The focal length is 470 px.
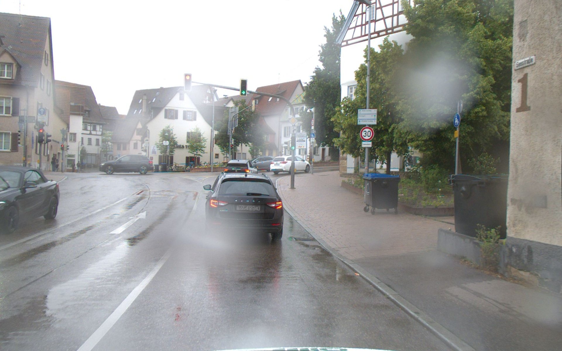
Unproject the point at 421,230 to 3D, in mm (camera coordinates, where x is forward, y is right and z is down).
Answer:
(11566, 3319, 1358)

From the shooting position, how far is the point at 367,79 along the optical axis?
2555cm

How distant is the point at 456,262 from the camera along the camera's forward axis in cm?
789

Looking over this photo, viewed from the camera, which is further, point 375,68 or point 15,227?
point 375,68

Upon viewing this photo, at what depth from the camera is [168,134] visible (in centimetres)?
5391

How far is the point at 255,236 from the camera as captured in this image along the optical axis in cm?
968

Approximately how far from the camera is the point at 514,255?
6.73 meters

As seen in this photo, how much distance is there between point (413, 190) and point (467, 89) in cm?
444

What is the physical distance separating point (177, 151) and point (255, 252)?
58162 millimetres

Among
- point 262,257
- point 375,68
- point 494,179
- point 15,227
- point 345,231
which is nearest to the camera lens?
point 494,179

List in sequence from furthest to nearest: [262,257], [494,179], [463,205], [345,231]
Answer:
[345,231]
[262,257]
[463,205]
[494,179]

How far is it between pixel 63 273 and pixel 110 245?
245 centimetres

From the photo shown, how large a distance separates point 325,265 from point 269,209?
80.1 inches

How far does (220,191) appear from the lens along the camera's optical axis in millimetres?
9757

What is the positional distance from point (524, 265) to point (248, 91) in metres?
23.0

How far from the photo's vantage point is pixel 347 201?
20360 mm

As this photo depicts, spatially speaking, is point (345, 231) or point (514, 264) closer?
point (514, 264)

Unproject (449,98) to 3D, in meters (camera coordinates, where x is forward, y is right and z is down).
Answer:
(16.38, 5.69, -2.44)

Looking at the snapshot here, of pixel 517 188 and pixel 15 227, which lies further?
pixel 15 227

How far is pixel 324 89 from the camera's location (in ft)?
191

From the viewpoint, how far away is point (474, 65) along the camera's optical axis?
51.7 feet

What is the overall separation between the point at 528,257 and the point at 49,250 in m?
8.31

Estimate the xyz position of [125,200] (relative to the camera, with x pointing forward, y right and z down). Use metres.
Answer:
(19.22, -6.52, 1.07)
